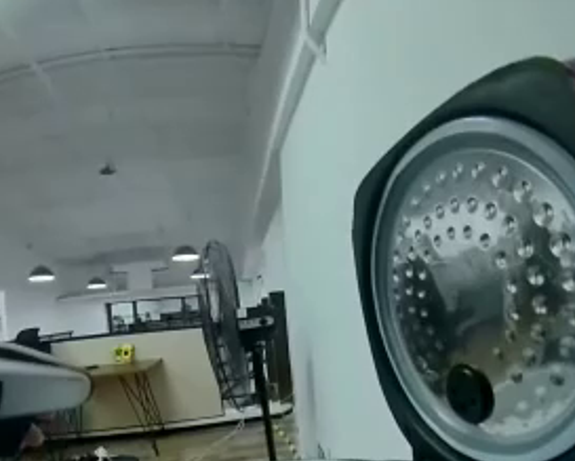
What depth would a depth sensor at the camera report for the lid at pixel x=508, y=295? 0.152 meters
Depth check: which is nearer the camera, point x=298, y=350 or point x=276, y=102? Point x=298, y=350
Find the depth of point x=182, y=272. 5.805 meters
